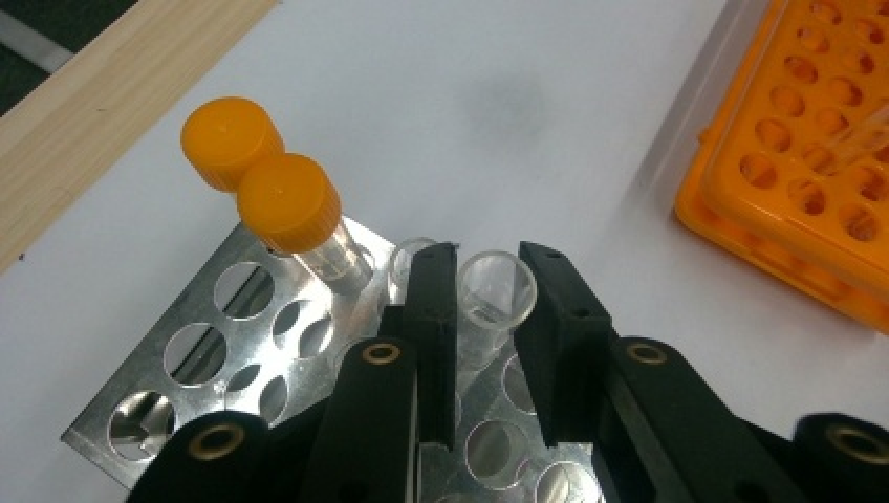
How wide is the orange-capped tube seen at (288, 198), for grasping purposes? I need it in inches. Format: JSON
Answer: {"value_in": 0.7}
